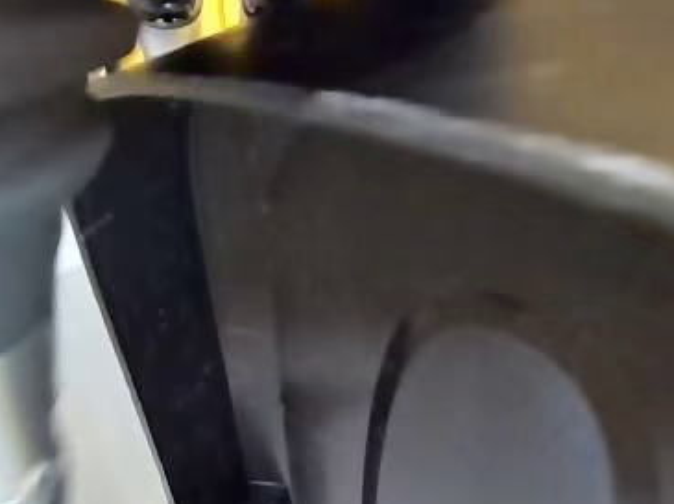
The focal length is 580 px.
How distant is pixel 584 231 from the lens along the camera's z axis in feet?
0.36

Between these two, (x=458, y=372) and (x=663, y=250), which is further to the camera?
(x=458, y=372)

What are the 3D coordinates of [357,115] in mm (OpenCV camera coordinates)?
(2, -16, 71)

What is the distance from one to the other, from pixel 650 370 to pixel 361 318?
0.06 m

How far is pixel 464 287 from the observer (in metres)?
0.13

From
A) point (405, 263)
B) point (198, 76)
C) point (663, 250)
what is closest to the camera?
point (198, 76)

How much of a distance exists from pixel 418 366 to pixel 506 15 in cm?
8.8

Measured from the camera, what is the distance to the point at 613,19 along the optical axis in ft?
0.27

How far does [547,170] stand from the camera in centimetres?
6.2

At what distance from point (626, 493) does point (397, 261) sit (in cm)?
6.7

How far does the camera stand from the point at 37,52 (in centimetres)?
5.7

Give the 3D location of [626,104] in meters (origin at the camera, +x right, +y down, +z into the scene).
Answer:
(0.029, -0.015, 0.066)

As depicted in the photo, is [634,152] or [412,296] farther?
[412,296]

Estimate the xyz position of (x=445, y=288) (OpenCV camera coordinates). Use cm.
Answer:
(2.3, 0.8, 13.1)

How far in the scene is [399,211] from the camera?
0.13 meters

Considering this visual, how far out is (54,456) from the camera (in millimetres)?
100

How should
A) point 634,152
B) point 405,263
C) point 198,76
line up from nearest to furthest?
point 634,152
point 198,76
point 405,263

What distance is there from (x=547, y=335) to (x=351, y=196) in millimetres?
48

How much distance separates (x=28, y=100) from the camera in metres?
0.06

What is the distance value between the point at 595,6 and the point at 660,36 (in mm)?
12

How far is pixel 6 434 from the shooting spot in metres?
0.09
